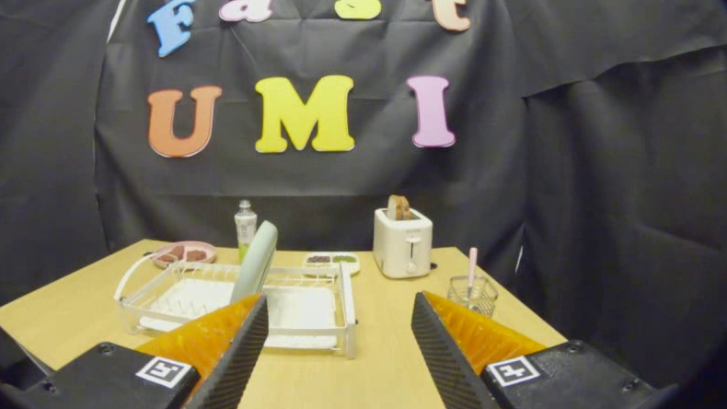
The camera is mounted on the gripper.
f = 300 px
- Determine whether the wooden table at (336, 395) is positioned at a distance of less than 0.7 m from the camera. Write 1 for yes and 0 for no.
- 1
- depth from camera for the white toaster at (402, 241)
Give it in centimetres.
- 73.0 cm
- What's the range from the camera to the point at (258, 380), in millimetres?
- 330 mm
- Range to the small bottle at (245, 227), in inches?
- 30.4 in
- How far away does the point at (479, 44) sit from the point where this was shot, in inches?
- 39.1 in
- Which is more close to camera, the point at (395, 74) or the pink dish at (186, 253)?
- the pink dish at (186, 253)
